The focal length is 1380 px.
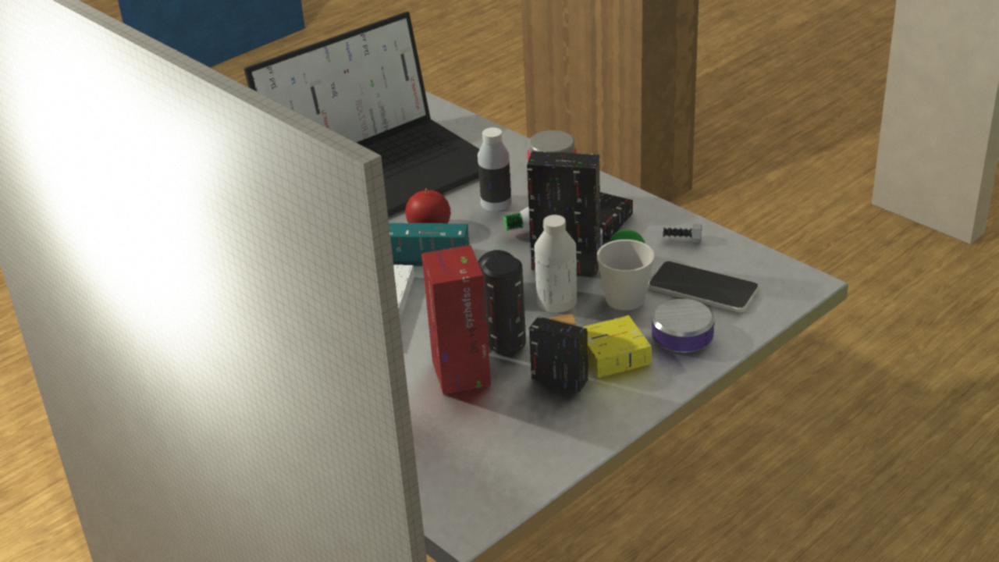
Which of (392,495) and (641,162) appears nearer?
(392,495)

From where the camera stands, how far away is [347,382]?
140.5 cm

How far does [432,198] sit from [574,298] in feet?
0.973

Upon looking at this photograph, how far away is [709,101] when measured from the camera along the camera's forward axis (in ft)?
13.321

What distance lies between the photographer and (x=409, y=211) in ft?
6.932

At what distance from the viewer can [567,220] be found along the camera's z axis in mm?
1985

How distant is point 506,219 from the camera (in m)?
2.103

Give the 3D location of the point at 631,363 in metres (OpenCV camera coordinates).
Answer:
(0.175, 0.110, 1.837)

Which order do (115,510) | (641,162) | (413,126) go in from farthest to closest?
(641,162) > (413,126) > (115,510)

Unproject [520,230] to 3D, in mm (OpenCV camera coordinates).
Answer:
(32, -78, 2139)

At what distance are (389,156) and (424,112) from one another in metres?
0.139

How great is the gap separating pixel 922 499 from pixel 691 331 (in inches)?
41.78

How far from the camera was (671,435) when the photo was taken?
2.862 m

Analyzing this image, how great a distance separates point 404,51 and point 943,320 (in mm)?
1485

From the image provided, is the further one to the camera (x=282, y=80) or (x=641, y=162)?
(x=641, y=162)

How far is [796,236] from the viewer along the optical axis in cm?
345.0

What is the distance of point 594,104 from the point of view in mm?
3476
